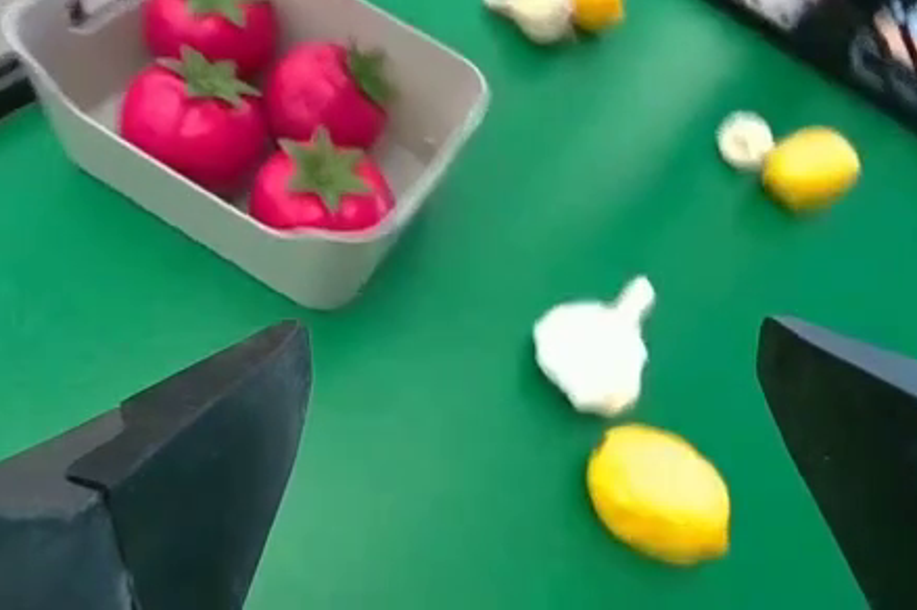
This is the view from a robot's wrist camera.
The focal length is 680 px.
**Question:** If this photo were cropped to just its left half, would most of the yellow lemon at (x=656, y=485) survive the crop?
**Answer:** No.

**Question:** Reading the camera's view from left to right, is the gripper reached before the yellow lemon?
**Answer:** Yes.

